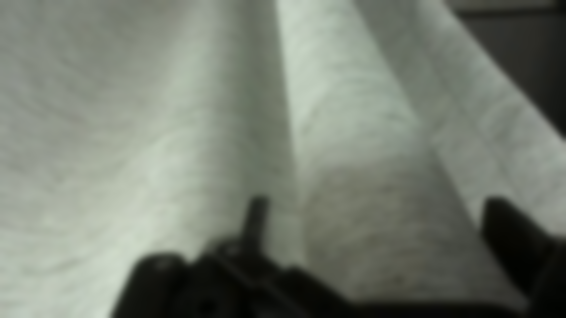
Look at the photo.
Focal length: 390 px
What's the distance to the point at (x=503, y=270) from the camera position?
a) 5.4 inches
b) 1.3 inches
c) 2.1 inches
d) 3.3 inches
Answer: a)
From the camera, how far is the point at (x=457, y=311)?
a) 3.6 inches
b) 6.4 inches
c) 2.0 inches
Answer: a)
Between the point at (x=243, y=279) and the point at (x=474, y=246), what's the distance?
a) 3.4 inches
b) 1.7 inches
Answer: a)
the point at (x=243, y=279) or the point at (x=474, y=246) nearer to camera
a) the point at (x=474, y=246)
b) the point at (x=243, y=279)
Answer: b)
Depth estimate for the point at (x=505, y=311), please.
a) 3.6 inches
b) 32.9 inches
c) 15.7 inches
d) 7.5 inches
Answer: a)
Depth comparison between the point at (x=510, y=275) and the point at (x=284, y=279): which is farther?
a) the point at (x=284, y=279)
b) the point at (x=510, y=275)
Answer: b)
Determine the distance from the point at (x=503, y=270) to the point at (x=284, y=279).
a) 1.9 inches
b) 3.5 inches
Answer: b)
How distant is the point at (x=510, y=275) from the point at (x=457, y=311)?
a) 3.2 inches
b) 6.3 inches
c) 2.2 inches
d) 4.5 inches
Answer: c)
